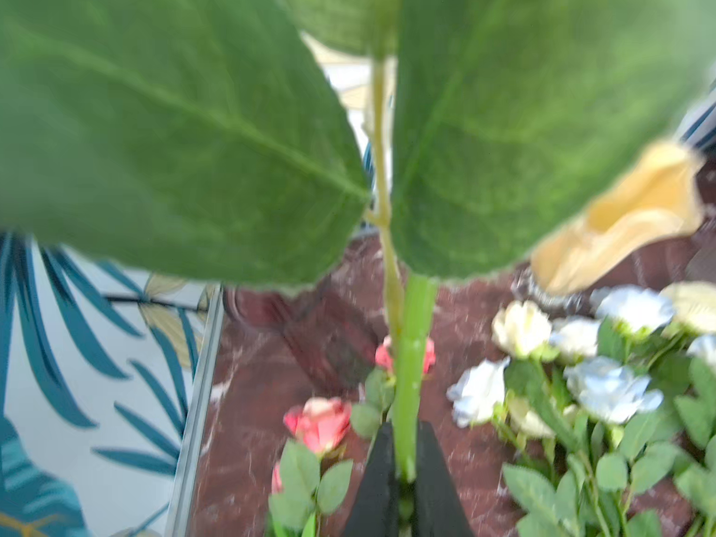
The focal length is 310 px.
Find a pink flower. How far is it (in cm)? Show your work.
Location: (316, 422)
Opposite edges: (304, 405), (343, 437)
Span in the image = √((343 - 304)² + (437 - 405)²) = 50 px
Real span ≈ 5.9 cm
Depth = focal length × real span / span in the image = 310 × 5.9 / 50 = 36.6 cm
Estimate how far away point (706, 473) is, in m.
0.31
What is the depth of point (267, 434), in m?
0.41
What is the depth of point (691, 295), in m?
0.39
